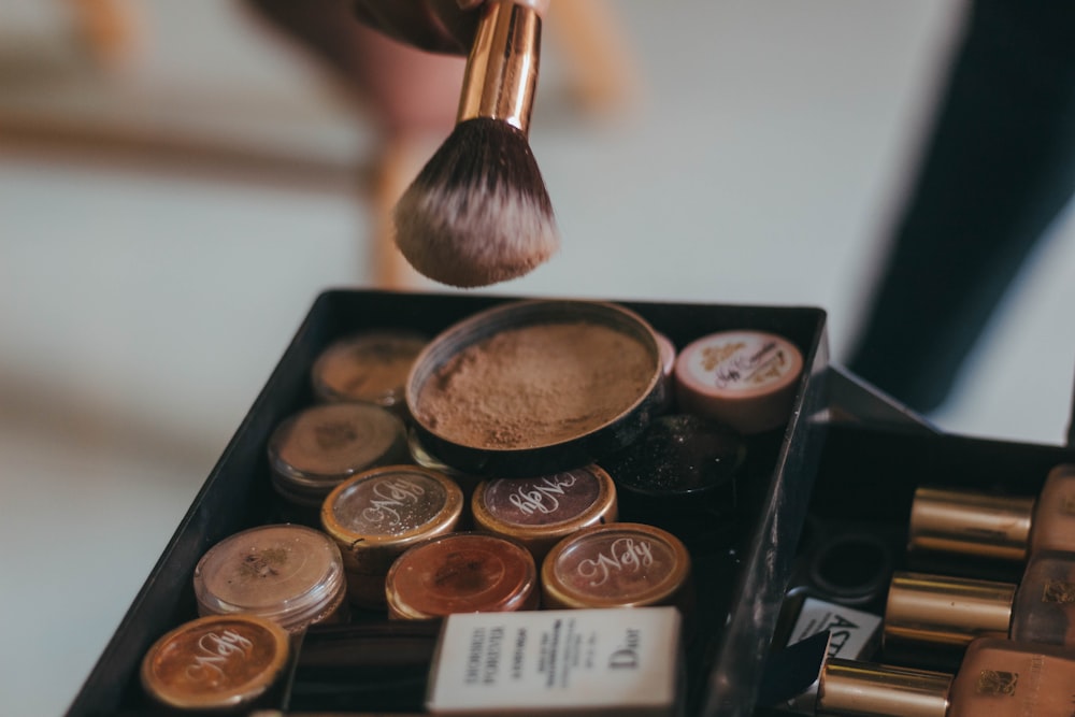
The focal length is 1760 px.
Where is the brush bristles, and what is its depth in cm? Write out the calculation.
Pixel: (478, 210)
Endpoints: (442, 283), (515, 128)
Apparent size = √((515 − 442)² + (283 − 128)²) = 171 px
Real size ≈ 3.9 cm
Depth = focal length × real size ÷ apparent size = 1760 × 3.9 ÷ 171 = 40.1 cm
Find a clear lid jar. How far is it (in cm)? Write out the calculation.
Pixel: (273, 576)
Endpoints: (195, 574), (343, 578)
Apparent size = √((343 − 195)² + (578 − 574)²) = 148 px
Real size ≈ 3.4 cm
Depth = focal length × real size ÷ apparent size = 1760 × 3.4 ÷ 148 = 40.4 cm
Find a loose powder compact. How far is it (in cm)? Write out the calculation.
Pixel: (535, 387)
Endpoints: (411, 411), (660, 363)
Apparent size = √((660 − 411)² + (411 − 363)²) = 254 px
Real size ≈ 6.5 cm
Depth = focal length × real size ÷ apparent size = 1760 × 6.5 ÷ 254 = 45.0 cm
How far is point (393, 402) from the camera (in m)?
0.48
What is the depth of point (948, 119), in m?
0.58
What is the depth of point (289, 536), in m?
0.42
